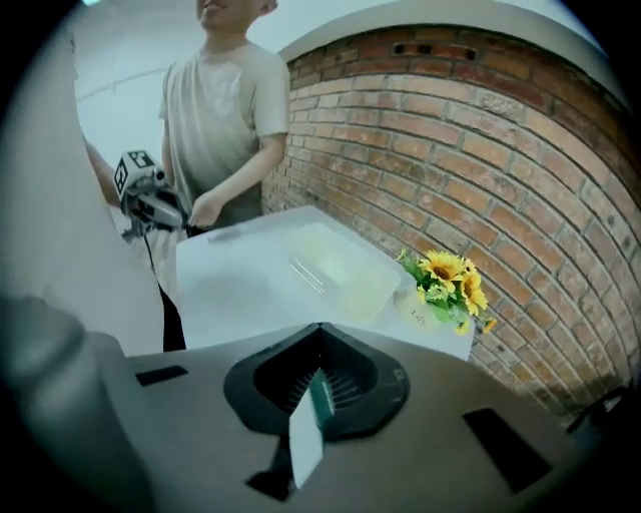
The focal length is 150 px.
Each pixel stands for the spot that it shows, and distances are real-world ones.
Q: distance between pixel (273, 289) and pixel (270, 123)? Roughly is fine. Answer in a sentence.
The estimated distance from pixel (270, 123) to pixel (273, 289) is 46 centimetres.

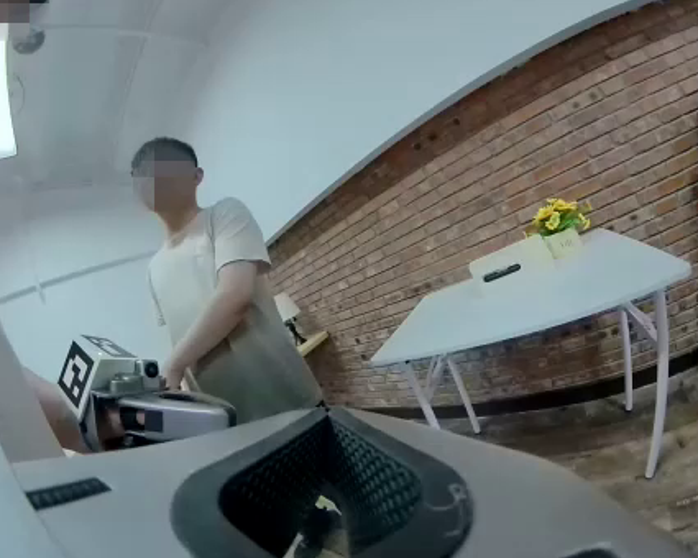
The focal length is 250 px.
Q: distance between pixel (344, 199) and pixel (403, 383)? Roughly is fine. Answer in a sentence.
The estimated distance from pixel (403, 383) to pixel (344, 199) is 110 centimetres.

